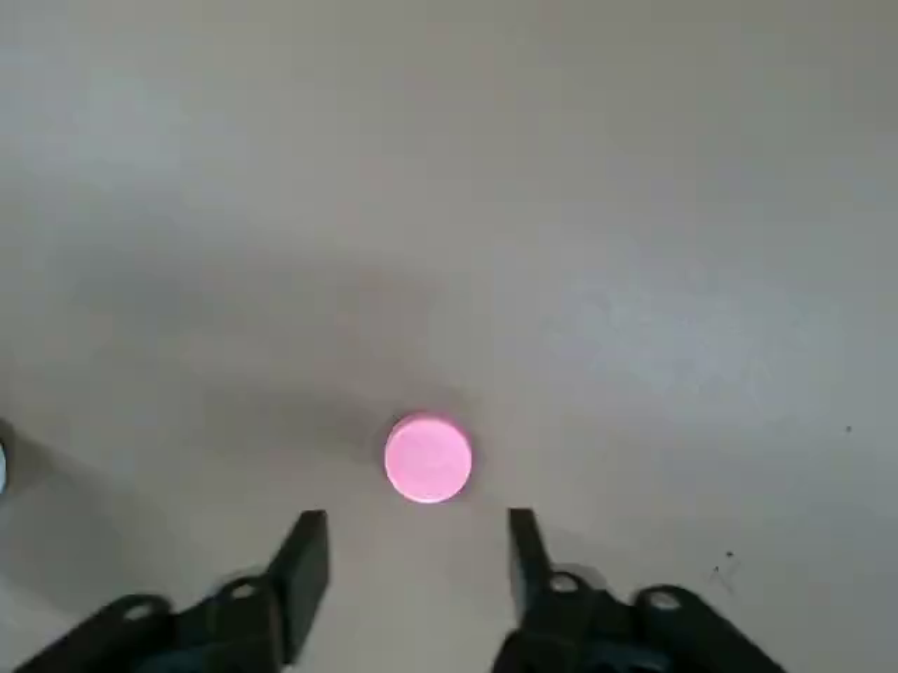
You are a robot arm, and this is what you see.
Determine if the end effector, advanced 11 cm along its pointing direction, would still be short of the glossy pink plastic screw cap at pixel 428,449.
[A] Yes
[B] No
B

